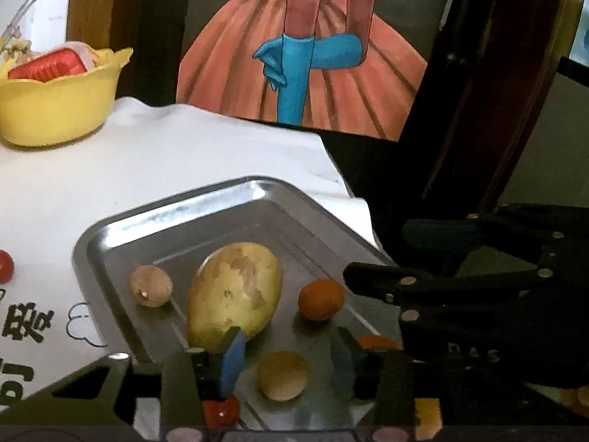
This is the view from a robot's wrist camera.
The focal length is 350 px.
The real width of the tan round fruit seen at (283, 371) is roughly 2.8 cm.
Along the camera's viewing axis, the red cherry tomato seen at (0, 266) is 18.5 cm out.
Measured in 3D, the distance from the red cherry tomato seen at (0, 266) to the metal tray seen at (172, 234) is 14.2 cm.
